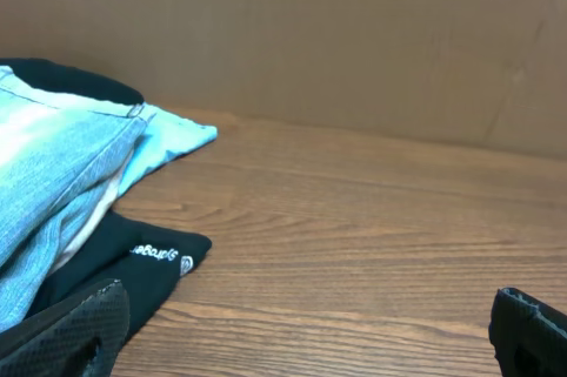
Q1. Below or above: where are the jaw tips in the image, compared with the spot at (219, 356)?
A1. above

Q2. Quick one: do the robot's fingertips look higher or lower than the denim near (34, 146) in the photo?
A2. lower

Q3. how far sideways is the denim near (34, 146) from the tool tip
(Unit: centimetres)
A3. left: 24.9

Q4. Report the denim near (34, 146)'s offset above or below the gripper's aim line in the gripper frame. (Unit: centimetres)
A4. down: 6.1

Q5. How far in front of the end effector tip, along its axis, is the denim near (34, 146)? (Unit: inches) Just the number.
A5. 9.5

